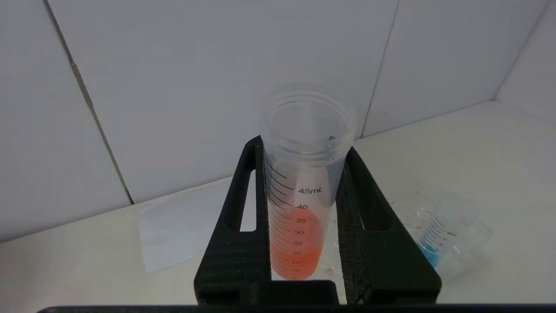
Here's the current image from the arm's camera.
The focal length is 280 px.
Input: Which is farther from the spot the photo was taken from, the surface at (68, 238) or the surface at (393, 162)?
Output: the surface at (393, 162)
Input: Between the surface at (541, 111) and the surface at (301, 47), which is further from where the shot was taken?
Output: the surface at (541, 111)
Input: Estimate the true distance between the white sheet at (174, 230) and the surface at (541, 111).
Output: 749 mm
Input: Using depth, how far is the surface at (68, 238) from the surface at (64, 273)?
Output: 50 mm
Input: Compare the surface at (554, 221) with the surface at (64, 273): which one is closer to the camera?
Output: the surface at (64, 273)
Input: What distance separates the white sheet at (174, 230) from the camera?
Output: 353 mm
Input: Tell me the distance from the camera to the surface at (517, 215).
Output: 392 mm
